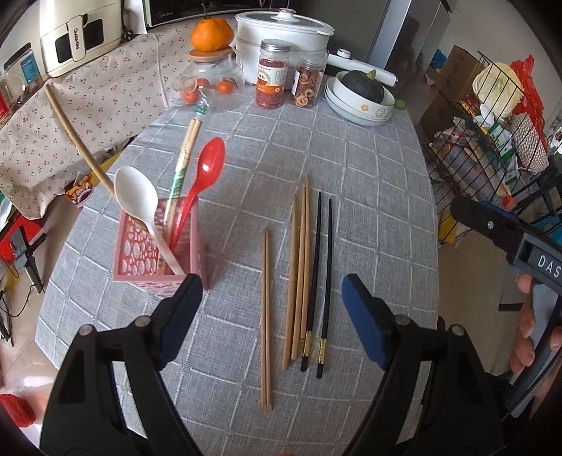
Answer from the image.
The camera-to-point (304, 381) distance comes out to 8 inches.
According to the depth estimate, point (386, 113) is 15 inches from the camera.
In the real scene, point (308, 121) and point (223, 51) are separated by 9 inches, point to point.
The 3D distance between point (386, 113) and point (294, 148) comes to 10 inches.
